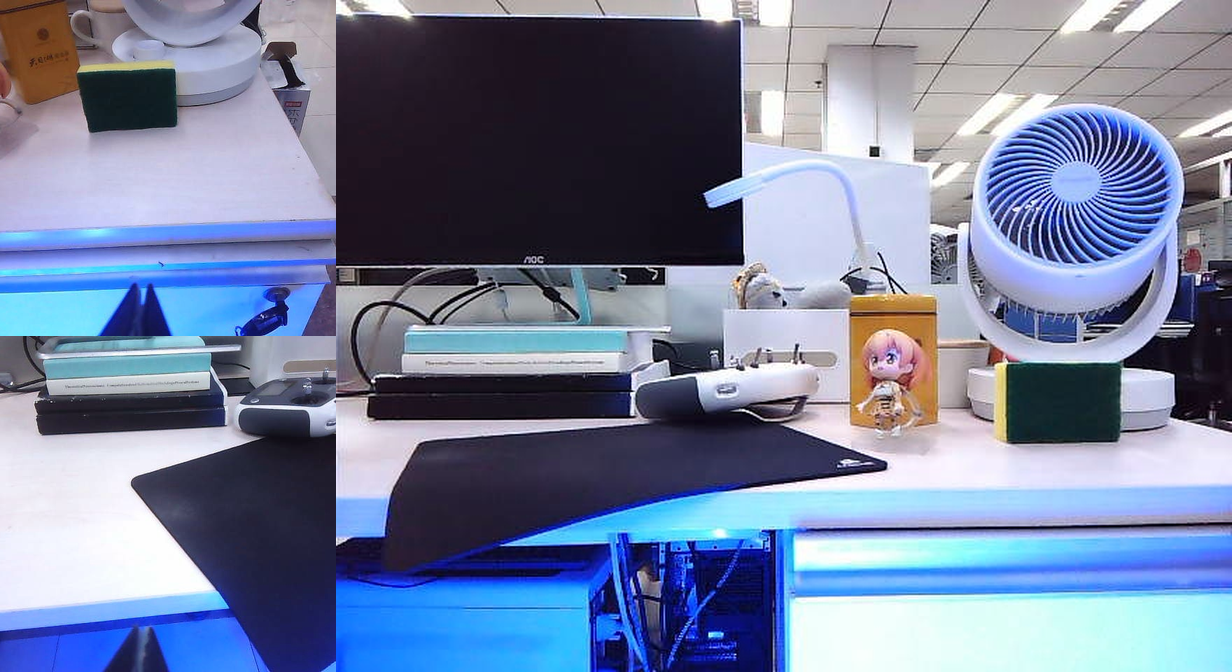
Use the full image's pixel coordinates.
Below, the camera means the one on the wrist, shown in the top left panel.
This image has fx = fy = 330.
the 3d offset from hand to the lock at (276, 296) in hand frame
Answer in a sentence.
Relative to the gripper's fingertips, the lock at (276, 296) is positioned 9.9 cm right, 17.5 cm down and 12.8 cm forward.
